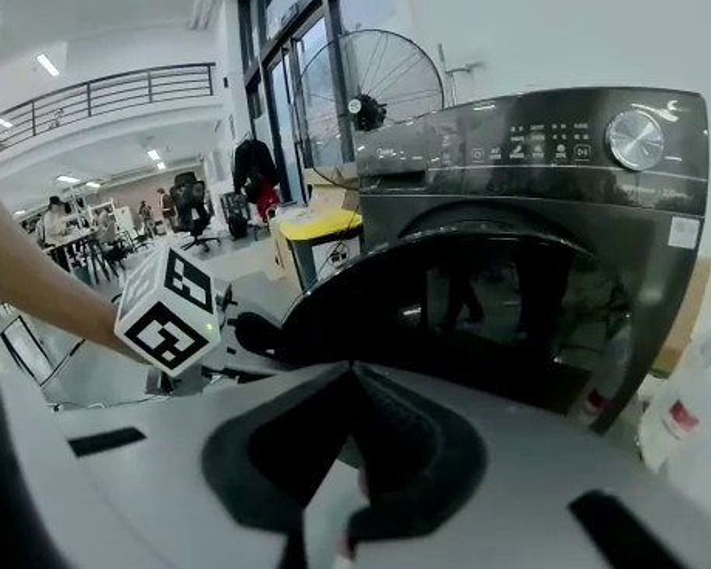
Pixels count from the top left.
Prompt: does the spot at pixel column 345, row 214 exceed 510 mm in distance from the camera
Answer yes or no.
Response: Yes

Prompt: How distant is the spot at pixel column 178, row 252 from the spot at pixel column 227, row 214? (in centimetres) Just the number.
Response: 452

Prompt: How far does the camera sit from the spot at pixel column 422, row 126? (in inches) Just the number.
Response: 13

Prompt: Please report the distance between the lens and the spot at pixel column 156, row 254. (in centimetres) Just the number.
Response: 17

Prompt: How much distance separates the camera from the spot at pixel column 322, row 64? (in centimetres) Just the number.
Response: 168

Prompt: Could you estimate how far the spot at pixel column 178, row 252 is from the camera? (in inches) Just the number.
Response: 7

